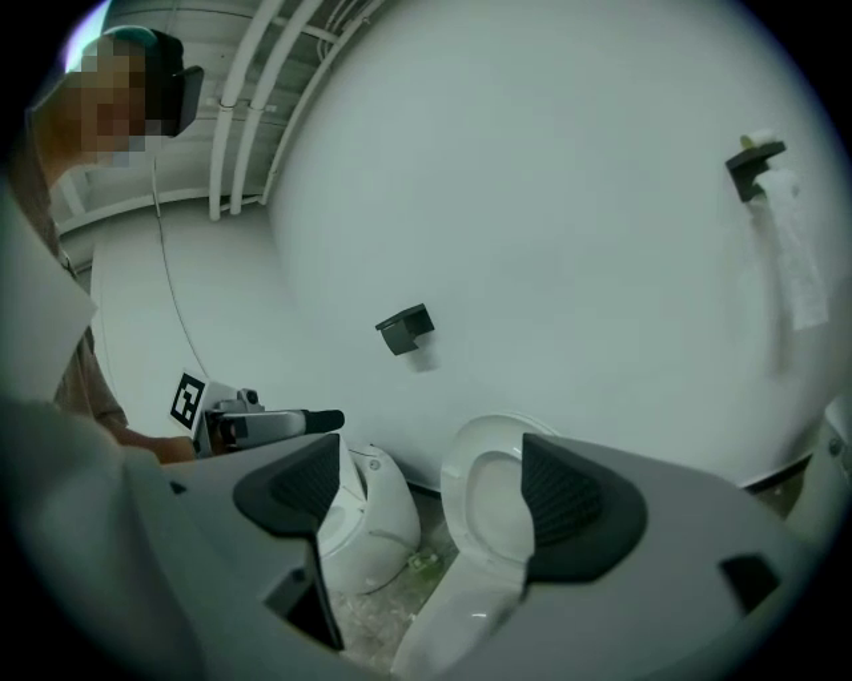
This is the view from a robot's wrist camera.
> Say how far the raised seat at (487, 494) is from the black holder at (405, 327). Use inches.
19.8 inches
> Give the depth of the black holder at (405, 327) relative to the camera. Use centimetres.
62.8 centimetres
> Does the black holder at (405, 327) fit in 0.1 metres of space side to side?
No
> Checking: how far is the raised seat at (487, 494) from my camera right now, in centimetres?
37.3 centimetres
